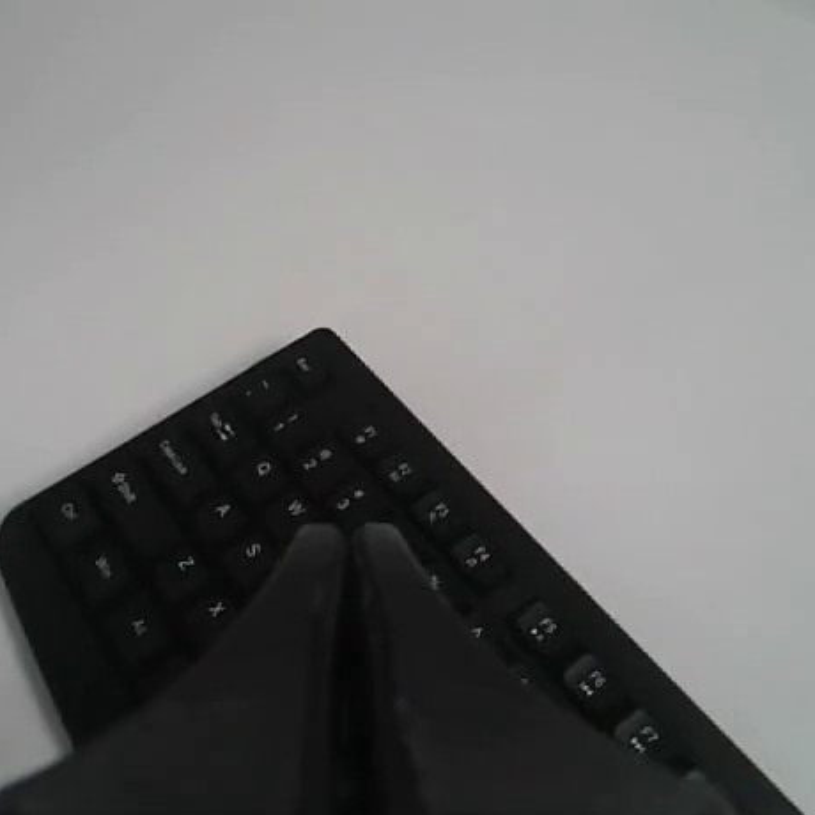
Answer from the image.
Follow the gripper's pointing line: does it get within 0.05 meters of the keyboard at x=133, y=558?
no

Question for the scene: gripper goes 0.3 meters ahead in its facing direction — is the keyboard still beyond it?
no

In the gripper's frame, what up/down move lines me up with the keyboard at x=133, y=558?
0.075 meters down

